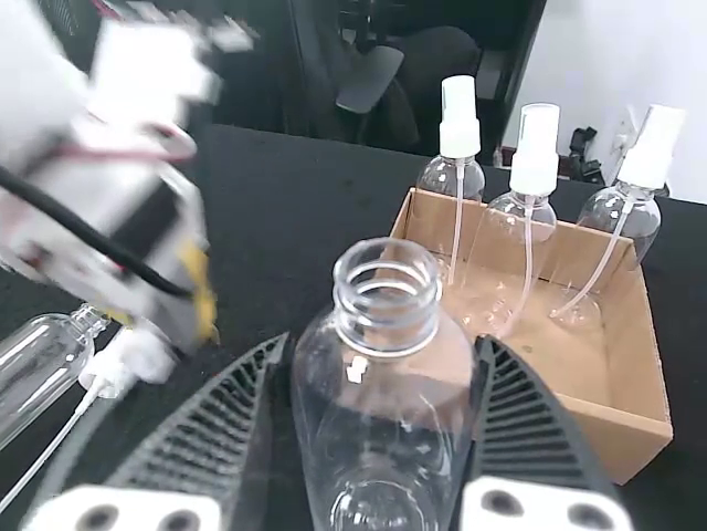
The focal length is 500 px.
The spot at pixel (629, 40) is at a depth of 128 cm.
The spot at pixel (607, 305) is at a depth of 33 cm.
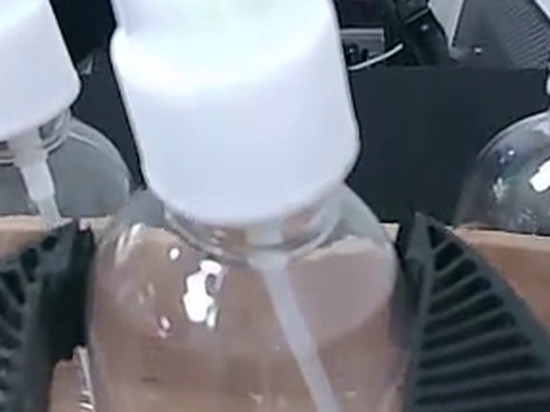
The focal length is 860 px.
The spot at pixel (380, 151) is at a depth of 30 cm.
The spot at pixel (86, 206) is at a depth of 15 cm.
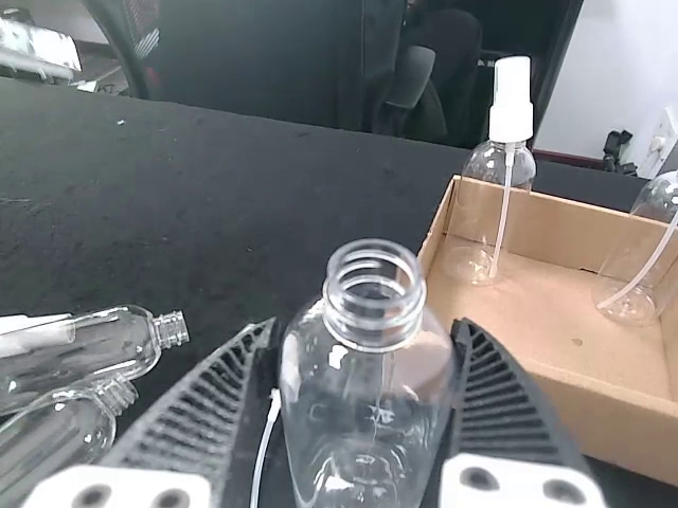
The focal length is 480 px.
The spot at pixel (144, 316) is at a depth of 27 cm.
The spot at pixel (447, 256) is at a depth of 33 cm.
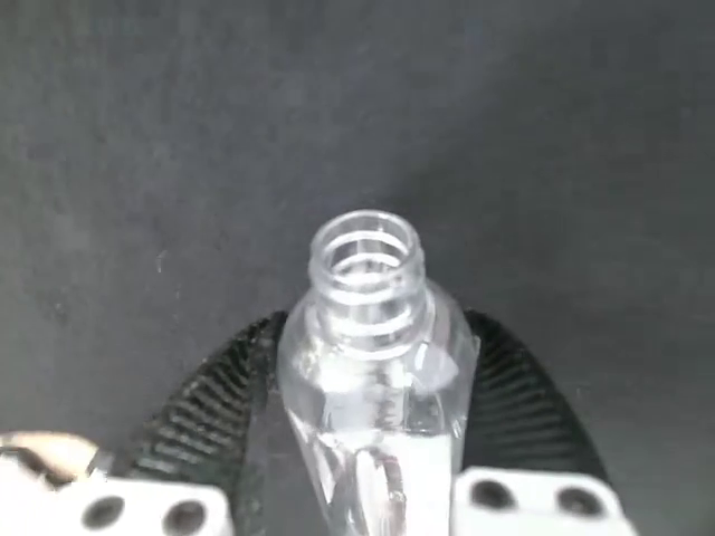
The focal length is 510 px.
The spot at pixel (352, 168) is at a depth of 13 cm.
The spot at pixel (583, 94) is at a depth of 11 cm.
